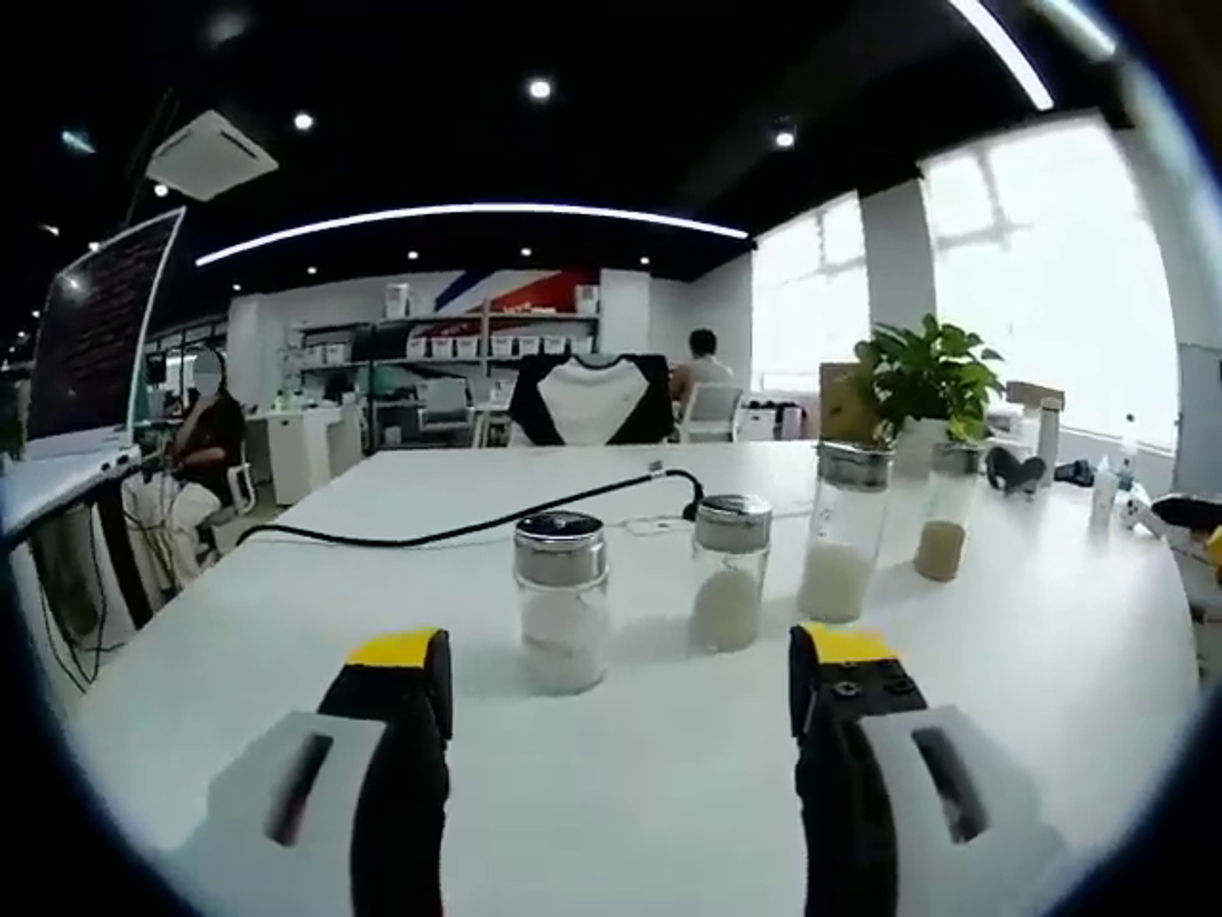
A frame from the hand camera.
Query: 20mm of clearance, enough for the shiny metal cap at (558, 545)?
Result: no
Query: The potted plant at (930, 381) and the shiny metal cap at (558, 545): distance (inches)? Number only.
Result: 34.4
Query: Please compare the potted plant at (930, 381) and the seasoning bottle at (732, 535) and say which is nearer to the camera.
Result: seasoning bottle
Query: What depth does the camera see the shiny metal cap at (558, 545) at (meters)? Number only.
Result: 0.168
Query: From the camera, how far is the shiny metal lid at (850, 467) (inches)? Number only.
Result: 8.9
